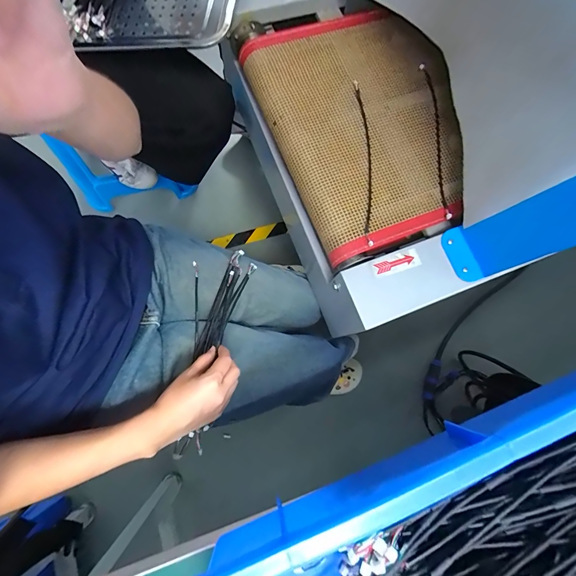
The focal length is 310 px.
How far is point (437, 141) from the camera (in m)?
0.491
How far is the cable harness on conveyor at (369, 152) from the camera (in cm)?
47.7
